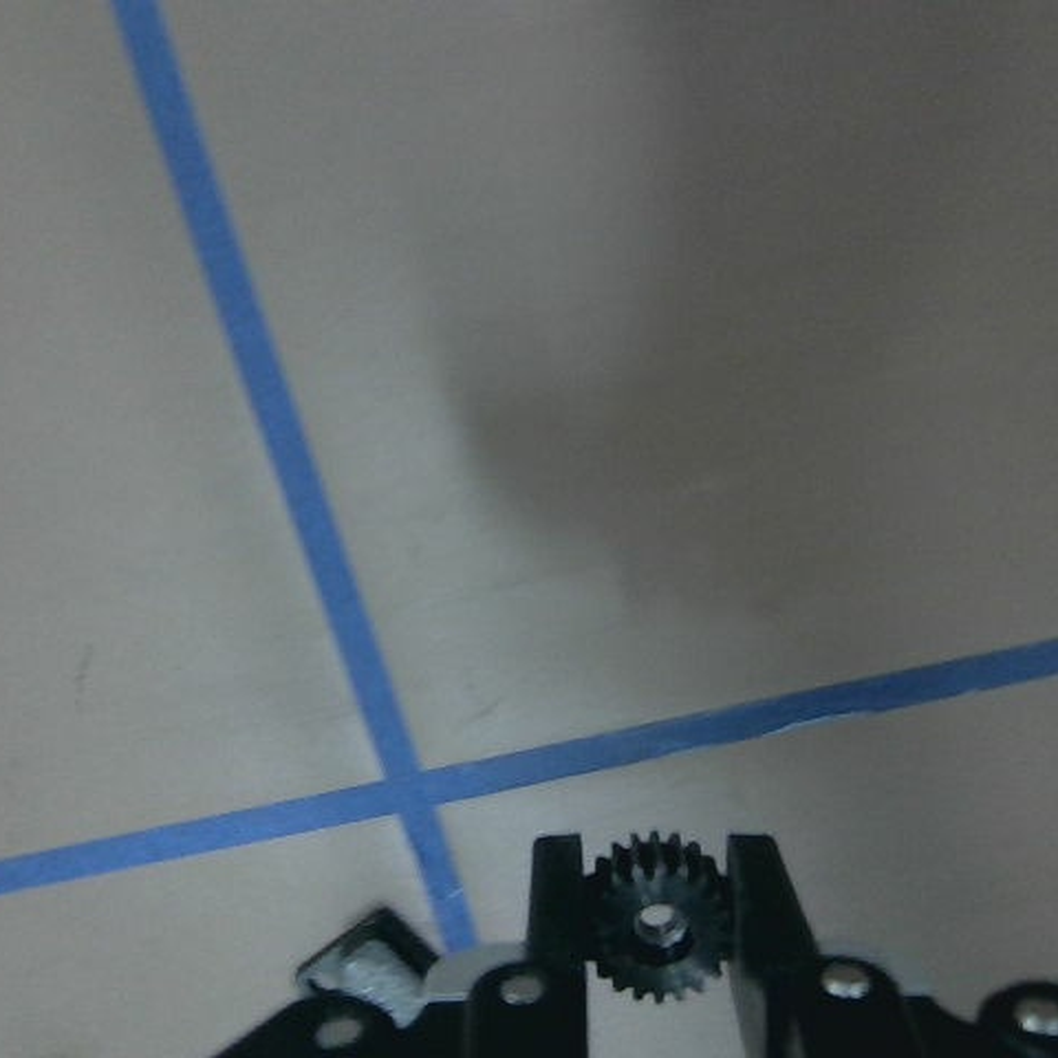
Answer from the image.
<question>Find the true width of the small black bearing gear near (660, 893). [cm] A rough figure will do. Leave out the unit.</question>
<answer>2</answer>
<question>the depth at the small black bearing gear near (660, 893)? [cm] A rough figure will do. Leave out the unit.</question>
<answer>14</answer>
